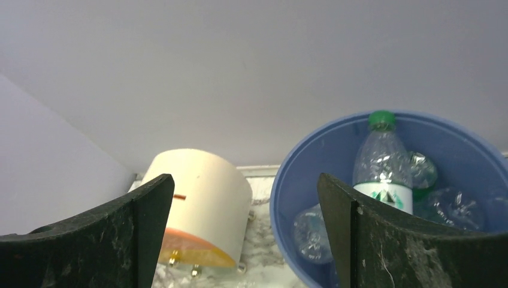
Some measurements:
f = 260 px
Using the bottle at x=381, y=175 as the anchor, say whether the tall round blue plastic bin at x=471, y=164 is right or left of it in the image.
a: left b: right
b
Does pushing the gripper 20 centimeters ahead make its fingertips overshoot the tall round blue plastic bin at x=471, y=164?
a: No b: Yes
b
